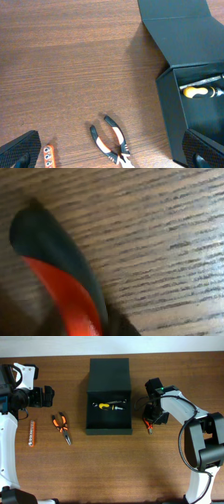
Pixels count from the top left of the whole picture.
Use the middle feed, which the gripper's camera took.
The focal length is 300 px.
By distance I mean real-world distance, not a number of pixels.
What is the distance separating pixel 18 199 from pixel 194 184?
0.150 feet

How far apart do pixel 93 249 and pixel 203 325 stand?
44mm

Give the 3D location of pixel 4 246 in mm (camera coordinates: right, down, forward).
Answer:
(-30, -2, 82)

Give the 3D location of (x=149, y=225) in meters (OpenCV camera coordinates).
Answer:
(0.010, -0.007, 0.082)

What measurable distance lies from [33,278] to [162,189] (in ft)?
0.14

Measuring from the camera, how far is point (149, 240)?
0.08 meters

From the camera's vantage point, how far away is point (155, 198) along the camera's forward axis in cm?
7.9

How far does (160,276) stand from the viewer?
90mm

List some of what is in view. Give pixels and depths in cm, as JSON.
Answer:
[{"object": "red-and-black pliers", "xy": [71, 313], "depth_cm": 8.3}]

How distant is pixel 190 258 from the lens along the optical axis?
3.45 inches

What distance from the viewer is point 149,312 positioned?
0.10 m

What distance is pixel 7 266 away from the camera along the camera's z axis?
8.5 cm

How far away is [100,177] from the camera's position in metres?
0.07

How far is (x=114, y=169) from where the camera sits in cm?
7.4

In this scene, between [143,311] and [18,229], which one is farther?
[143,311]
